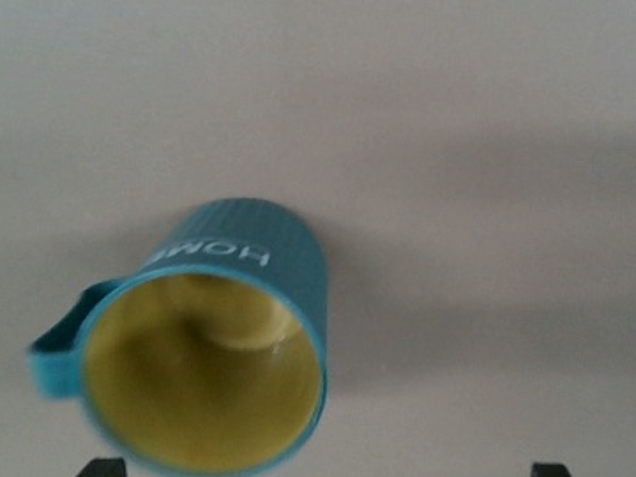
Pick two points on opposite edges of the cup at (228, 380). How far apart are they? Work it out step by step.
True span ≈ 8.3 cm
Edge pixels: (143, 266), (285, 458)
Span in pixels = sqrt((285 - 143)^2 + (458 - 266)^2) = 239 px
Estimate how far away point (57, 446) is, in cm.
33.8
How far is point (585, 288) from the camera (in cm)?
32.3
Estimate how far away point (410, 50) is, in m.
0.286
